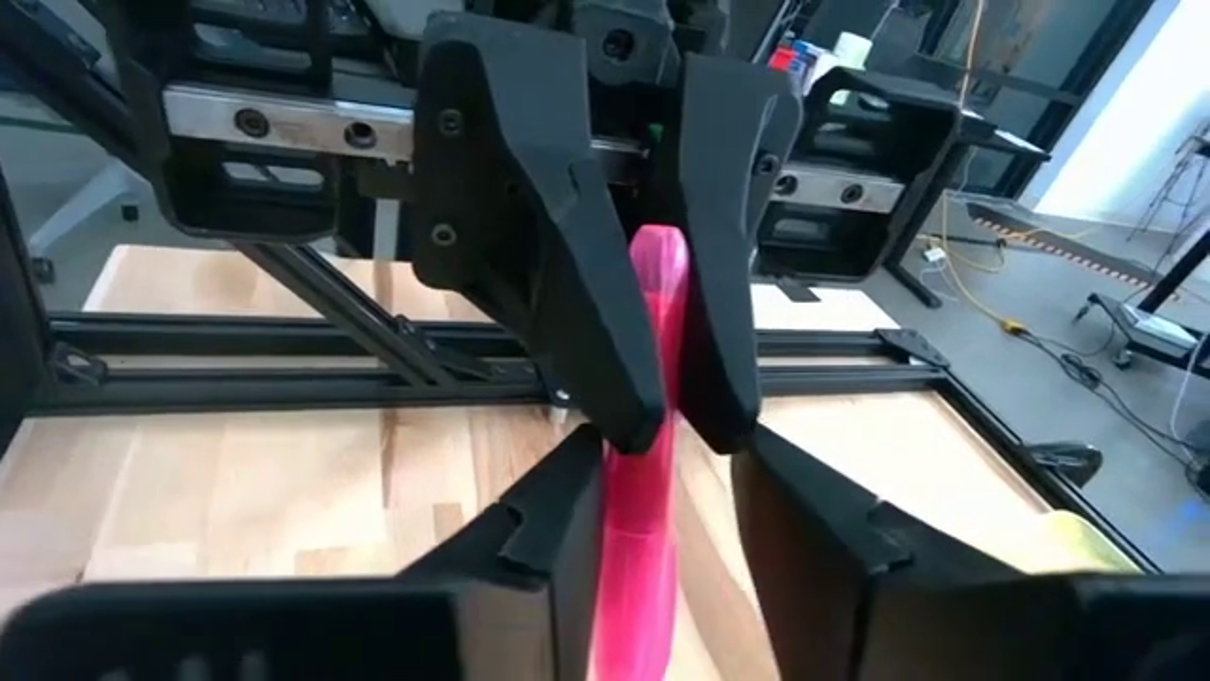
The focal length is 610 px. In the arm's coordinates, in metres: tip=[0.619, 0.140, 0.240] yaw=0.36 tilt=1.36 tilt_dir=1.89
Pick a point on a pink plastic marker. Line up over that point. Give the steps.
Pink plastic marker: at (639, 530)
Where the gripper would land: (675, 442)
Gap right in the picture ~ -0.005 m
Gap up in the picture ~ -0.013 m
Picture right, in the arm's axes = (cos(yaw), sin(yaw)) = (cos(0.36), sin(0.36)) = (0.936, 0.352)
Picture up, in the arm's axes = (-sin(yaw), cos(yaw)) = (-0.352, 0.936)
Move = gap right * picture right + gap up * picture up = -0.005 * (0.936, 0.352) + (-0.013) * (-0.352, 0.936) = (0.000, -0.014) m
New position = tip + move = (0.619, 0.140) + (0.000, -0.014) = (0.619, 0.126) m
Length of the move = sqrt(0.000**2 + (-0.014)**2) = 0.014 m
Already lined up (within 0.02 m)? 0.014 < 0.02, so yes
